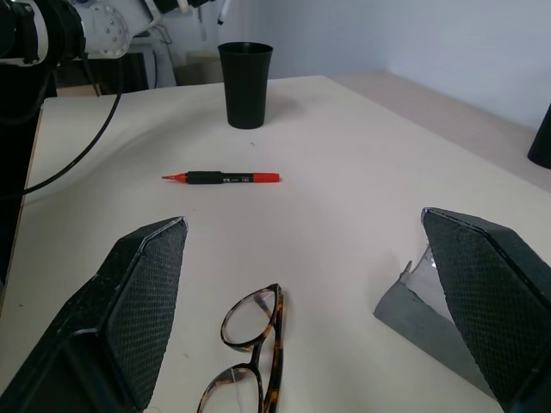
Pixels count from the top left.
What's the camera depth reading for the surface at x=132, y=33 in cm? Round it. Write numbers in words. Forty centimetres
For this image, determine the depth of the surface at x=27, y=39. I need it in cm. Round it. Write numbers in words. Thirty centimetres
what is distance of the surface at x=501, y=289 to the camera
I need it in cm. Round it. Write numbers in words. Seven centimetres
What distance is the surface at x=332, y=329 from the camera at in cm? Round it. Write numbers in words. Twenty-five centimetres
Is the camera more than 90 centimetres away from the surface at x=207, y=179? No
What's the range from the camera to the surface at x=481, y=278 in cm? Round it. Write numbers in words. Seven centimetres
